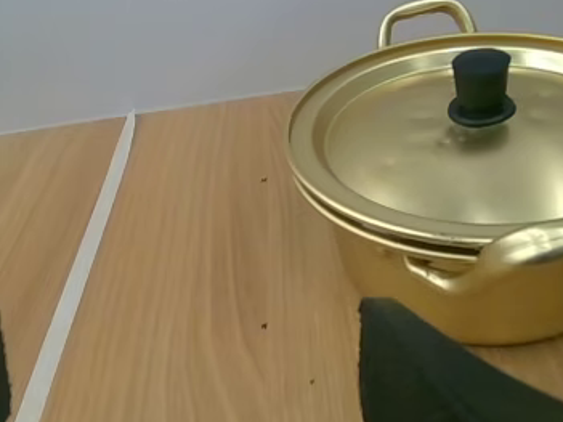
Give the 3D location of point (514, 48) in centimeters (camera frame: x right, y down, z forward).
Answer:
(11.9, -8.3, 32.1)

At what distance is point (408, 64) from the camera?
1.079 feet

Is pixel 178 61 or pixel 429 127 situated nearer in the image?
pixel 429 127

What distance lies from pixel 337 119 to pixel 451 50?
8.0 centimetres

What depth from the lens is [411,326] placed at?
4.09 inches

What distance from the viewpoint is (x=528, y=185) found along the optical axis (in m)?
0.234

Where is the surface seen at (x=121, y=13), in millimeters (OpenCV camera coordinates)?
(-118, -145, 449)

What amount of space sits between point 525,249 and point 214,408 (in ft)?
0.477

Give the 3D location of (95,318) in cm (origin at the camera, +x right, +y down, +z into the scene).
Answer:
(-9.5, 5.5, 31.8)

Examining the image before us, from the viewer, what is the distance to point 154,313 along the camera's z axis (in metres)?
0.314

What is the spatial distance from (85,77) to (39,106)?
0.049 metres

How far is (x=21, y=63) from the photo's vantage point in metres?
0.470

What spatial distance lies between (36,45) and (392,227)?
35.5 cm

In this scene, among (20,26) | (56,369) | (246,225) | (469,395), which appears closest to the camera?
(469,395)

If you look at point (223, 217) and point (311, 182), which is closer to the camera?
point (311, 182)

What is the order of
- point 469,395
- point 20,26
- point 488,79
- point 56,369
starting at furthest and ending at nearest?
point 20,26
point 56,369
point 488,79
point 469,395

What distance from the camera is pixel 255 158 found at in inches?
16.48

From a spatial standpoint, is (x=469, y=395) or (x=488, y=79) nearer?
(x=469, y=395)

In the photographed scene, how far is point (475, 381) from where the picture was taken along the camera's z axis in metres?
0.084

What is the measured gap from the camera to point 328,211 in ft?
0.808

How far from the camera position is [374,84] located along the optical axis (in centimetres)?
32.4

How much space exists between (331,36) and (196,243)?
0.664 ft

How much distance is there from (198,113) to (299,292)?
0.729 ft
